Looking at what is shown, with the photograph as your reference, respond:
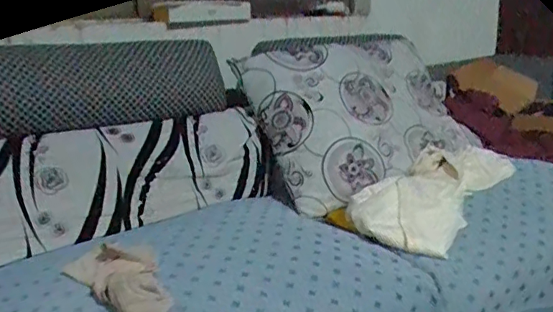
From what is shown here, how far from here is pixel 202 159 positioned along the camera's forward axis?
55.58 inches

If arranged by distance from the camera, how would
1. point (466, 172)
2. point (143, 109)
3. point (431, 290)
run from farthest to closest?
point (466, 172) > point (143, 109) > point (431, 290)

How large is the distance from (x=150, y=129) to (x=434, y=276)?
2.610 feet

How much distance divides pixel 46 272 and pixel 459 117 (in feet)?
4.524

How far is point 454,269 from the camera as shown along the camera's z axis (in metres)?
1.175

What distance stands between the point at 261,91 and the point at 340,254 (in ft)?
2.006

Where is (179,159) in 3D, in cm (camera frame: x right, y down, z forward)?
(-25.7, 1.0, 136.4)

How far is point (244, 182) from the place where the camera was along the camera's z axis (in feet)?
5.053

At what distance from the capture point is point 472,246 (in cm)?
123.4

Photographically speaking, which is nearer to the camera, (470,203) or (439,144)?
(470,203)

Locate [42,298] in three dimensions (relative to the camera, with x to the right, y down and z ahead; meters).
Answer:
(-0.434, 0.264, 0.954)

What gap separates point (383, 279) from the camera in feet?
3.628

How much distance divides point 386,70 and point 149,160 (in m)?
0.837

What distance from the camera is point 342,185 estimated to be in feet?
4.750

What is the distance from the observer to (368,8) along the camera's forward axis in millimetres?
2395

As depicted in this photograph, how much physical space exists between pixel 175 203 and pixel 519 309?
0.891 metres

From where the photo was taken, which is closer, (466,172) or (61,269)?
(61,269)

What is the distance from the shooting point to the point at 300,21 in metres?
2.129

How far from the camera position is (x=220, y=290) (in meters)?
0.986

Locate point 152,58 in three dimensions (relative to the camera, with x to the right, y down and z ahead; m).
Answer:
(-0.286, -0.224, 1.189)

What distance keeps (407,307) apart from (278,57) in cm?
82.8

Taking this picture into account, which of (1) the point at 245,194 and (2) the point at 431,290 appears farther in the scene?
(1) the point at 245,194

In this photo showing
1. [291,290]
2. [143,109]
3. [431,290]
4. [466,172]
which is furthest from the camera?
[466,172]
